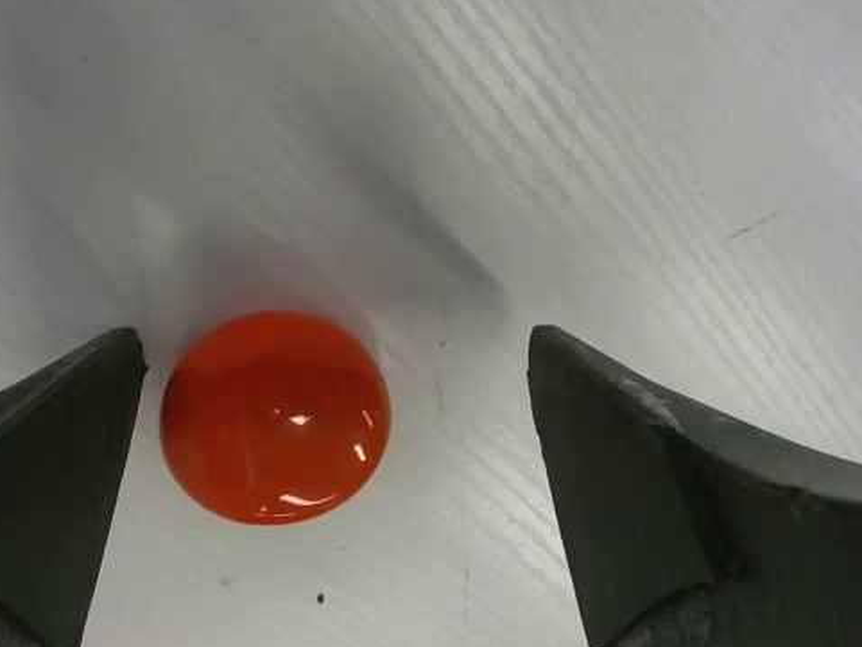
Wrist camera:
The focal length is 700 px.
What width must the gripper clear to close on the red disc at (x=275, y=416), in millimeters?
It measures about 48 millimeters.
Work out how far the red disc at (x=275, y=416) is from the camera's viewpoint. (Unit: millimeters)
It's roughly 139 millimeters from the lens.
